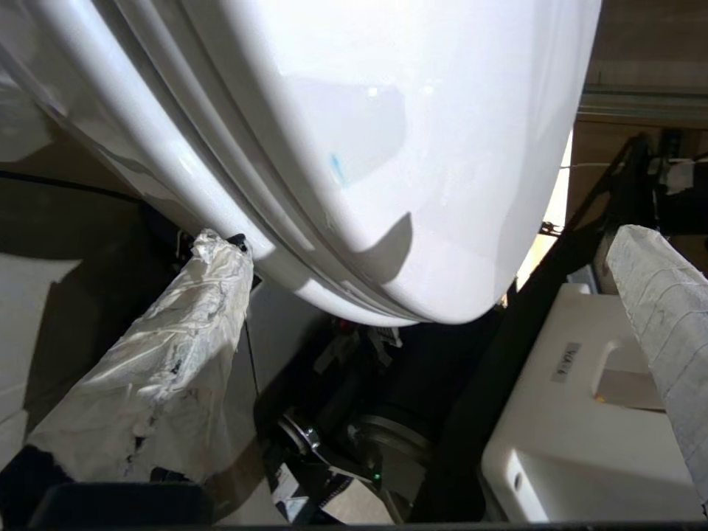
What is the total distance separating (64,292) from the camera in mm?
512

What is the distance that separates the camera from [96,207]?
1.702ft

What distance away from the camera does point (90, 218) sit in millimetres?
516

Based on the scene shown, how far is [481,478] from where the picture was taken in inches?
12.40

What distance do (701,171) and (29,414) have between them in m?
0.760

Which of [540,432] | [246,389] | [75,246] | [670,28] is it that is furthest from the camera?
[670,28]

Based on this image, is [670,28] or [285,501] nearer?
[285,501]

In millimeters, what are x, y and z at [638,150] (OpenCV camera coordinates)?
(332, -135, 546)

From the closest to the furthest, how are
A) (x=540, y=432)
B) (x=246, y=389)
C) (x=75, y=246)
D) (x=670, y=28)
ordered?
(x=540, y=432)
(x=246, y=389)
(x=75, y=246)
(x=670, y=28)

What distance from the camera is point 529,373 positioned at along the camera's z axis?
14.04 inches

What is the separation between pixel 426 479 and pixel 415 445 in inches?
2.16

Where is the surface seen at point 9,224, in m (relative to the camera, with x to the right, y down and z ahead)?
(-0.315, -0.037, 0.466)

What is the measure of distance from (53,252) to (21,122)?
0.123 metres

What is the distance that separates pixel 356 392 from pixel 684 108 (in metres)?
0.977

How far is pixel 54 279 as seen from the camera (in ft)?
1.649

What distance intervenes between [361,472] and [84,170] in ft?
1.486

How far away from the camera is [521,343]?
38.3 cm

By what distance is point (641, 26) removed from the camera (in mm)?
1376

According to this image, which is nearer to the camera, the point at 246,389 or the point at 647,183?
the point at 246,389

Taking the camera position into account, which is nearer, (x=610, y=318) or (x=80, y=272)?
(x=610, y=318)

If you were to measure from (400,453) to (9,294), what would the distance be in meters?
0.390

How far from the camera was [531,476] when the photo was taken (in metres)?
0.318

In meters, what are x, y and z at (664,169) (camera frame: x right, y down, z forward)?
(0.362, -0.113, 0.544)
